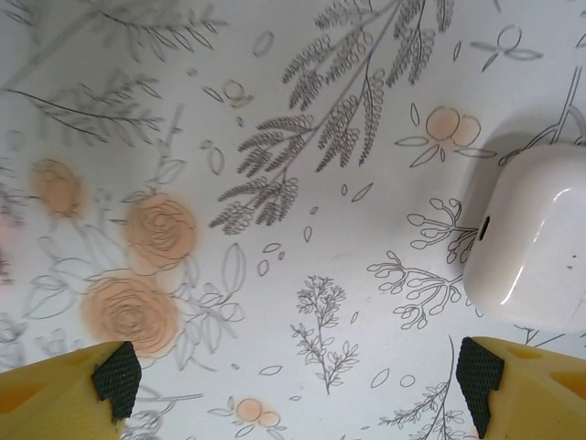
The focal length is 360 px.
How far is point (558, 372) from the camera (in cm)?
7.0
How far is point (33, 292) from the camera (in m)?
0.142
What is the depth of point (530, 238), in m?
0.105
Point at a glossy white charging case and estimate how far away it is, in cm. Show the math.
Location: (531, 237)
Opposite edges: (524, 150), (524, 325)
Size in pixels = 325 - 150 = 175 px
True size ≈ 5.6 cm
Depth = focal length · true size / size in pixels = 360 · 5.6 / 175 = 11.5 cm
